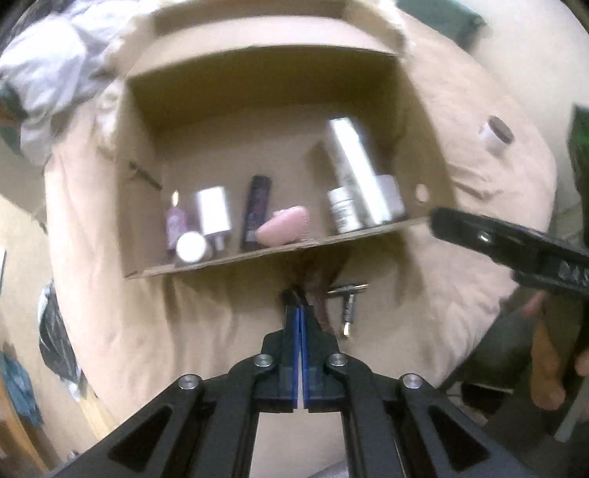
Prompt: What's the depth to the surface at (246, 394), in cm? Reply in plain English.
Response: The surface at (246, 394) lies at roughly 5.8 centimeters from the camera.

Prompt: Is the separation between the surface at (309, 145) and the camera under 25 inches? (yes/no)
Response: yes

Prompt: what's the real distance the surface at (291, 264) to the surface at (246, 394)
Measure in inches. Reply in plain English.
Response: As the crow flies, the surface at (291, 264) to the surface at (246, 394) is 7.2 inches.

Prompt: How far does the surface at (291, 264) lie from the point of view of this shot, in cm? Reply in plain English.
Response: Along the camera's viewing axis, the surface at (291, 264) is 23.9 centimeters out.

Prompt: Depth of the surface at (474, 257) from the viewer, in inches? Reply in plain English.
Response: Relative to the camera, the surface at (474, 257) sits at a depth of 10.5 inches.

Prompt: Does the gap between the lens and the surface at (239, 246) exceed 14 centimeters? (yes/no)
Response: yes

